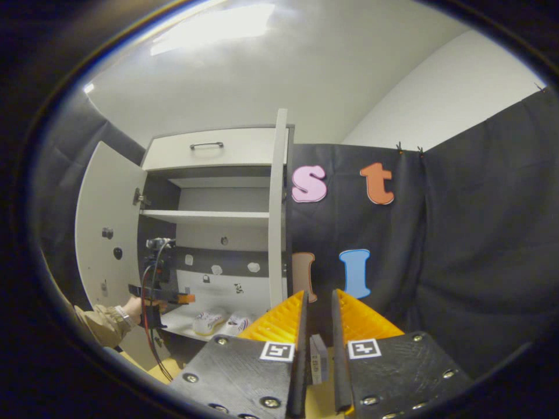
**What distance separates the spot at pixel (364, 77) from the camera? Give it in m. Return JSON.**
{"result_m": 1.33}

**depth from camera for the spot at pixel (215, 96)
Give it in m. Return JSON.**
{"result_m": 1.64}

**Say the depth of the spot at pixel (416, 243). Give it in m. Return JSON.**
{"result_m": 0.76}

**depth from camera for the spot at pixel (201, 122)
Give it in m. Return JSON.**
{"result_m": 2.05}

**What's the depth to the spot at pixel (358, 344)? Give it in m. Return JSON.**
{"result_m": 0.06}

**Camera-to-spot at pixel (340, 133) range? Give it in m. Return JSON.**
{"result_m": 2.40}

